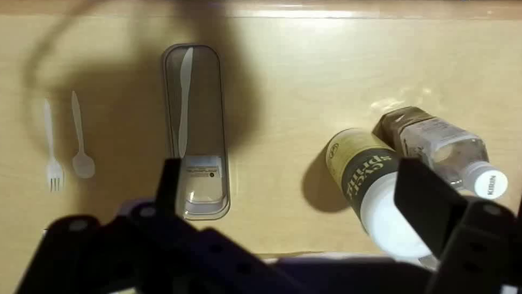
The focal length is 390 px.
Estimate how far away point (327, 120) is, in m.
0.58
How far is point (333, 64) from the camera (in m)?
0.56
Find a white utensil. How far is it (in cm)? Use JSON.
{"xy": [84, 163], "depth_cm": 61.6}
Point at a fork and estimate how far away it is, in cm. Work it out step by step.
Location: (55, 171)
Opposite edges: (45, 99), (57, 190)
Size in the image = sqrt((57 - 45)^2 + (190 - 99)^2) = 92 px
Real size: about 14.7 cm
Depth = focal length * real size / size in the image = 390 * 14.7 / 92 = 62.3 cm
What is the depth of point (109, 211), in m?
0.64
